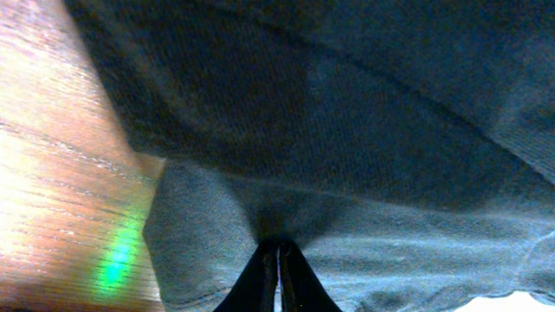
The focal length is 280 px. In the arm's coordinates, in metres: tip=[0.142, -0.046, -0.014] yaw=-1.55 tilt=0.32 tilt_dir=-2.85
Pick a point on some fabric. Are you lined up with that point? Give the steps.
Fabric: at (345, 118)
Spot straight below the gripper: (276, 251)
Gap right in the picture ≈ 0.016 m
Gap up in the picture ≈ 0.053 m
Picture right, in the arm's axes = (cos(yaw), sin(yaw)) = (cos(-1.55), sin(-1.55)) = (0.021, -1.000)
Picture up, in the arm's axes = (-sin(yaw), cos(yaw)) = (1.000, 0.021)
Move = gap right * picture right + gap up * picture up = 0.016 * (0.021, -1.000) + 0.053 * (1.000, 0.021) = (0.053, -0.015) m
New position = tip + move = (0.142, -0.046) + (0.053, -0.015) = (0.195, -0.061) m
Length of the move = sqrt(0.053^2 + (-0.015)^2) = 0.055 m
Lined up (within 0.02 m)? 0.055 >= 0.02, so no
